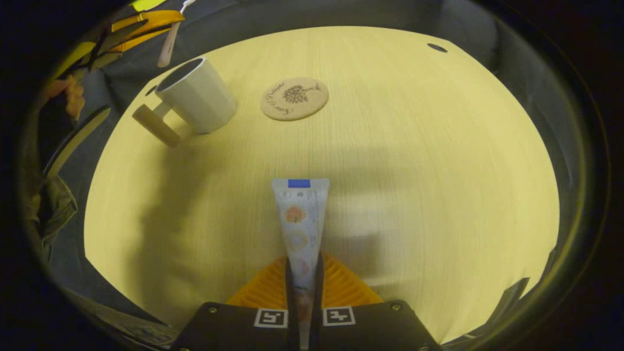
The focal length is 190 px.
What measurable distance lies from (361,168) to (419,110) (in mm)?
131

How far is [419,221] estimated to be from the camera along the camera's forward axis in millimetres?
153

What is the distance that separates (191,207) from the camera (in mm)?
191

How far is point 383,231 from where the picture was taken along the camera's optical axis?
15.5cm

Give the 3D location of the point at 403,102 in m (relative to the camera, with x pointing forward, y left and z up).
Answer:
(0.212, -0.124, 0.112)

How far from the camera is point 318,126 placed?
8.31 inches

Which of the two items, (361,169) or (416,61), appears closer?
(361,169)

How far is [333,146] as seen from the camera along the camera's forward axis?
7.77 inches

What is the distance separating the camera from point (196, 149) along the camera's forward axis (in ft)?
0.745

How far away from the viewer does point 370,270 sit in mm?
142

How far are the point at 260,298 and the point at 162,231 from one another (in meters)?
0.199

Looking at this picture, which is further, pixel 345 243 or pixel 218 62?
pixel 218 62

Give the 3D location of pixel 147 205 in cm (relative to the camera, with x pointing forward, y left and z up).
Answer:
(20.2, 25.2, -5.0)

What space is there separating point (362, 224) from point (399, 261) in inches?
2.13

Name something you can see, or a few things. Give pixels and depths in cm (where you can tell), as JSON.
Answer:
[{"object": "white toothpaste tube", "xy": [300, 224], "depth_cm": 13.1}, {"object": "round cork coaster", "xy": [295, 98], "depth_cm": 22.9}, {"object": "toothbrush", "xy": [171, 36]}, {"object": "pale wooden desktop", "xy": [425, 171], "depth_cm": 17.2}, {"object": "wooden handle", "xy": [156, 126], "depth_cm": 15.7}, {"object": "white cup", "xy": [198, 103], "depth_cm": 18.3}]

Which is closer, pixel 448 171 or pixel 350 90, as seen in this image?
pixel 448 171

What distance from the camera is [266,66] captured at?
0.290 m

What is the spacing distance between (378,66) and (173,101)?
0.309m
